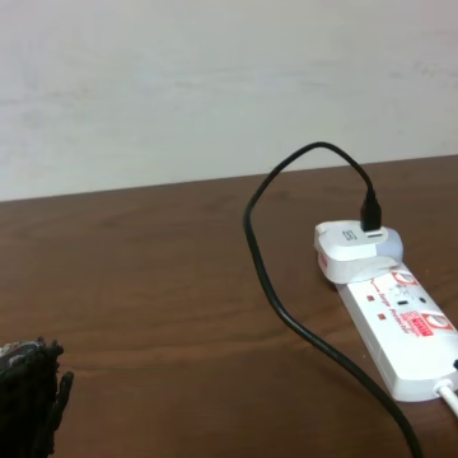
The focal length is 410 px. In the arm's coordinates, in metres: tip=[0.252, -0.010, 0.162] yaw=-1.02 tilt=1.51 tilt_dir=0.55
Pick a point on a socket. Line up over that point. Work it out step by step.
Socket: at (401, 323)
Going straight down, the gripper lands: below the picture
Error right in the picture ≈ 0.102 m
Error up in the picture ≈ 0.173 m
Picture right, in the arm's axes = (cos(yaw), sin(yaw)) = (cos(-1.02), sin(-1.02)) = (0.523, -0.852)
Picture up, in the arm's axes = (-sin(yaw), cos(yaw)) = (0.852, 0.523)
Move = error right × picture right + error up × picture up = 0.102 × (0.523, -0.852) + 0.173 × (0.852, 0.523) = (0.201, 0.004) m
Target = tip + move = (0.252, -0.010) + (0.201, 0.004) = (0.453, -0.006) m
Distance to move = √(0.201² + 0.004²) = 0.201 m
Lined up before moving (within 0.02 m)? 0.201 ≥ 0.02, so no
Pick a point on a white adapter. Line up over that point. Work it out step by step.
White adapter: at (354, 246)
Going straight down, the gripper lands: below the picture
Error right in the picture ≈ 0.078 m
Error up in the picture ≈ 0.236 m
Picture right, in the arm's axes = (cos(yaw), sin(yaw)) = (cos(-1.02), sin(-1.02)) = (0.523, -0.852)
Picture up, in the arm's axes = (-sin(yaw), cos(yaw)) = (0.852, 0.523)
Move = error right × picture right + error up × picture up = 0.078 × (0.523, -0.852) + 0.236 × (0.852, 0.523) = (0.242, 0.057) m
Target = tip + move = (0.252, -0.010) + (0.242, 0.057) = (0.494, 0.047) m
Distance to move = √(0.242² + 0.057²) = 0.249 m
Lined up before moving (within 0.02 m)? 0.249 ≥ 0.02, so no
